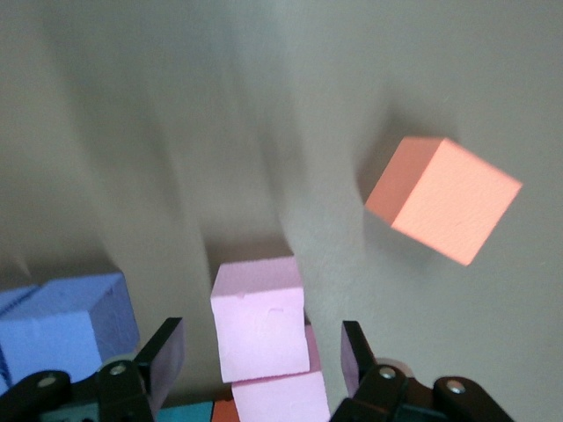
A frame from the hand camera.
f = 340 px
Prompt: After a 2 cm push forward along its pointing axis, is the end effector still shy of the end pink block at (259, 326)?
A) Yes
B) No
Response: A)

